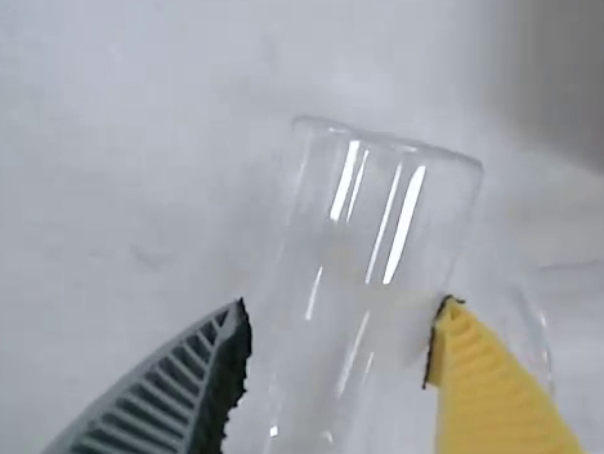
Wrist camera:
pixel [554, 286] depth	6.4in
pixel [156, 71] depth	6.6in
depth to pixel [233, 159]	6.7in
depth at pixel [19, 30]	6.7in
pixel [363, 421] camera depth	6.6in
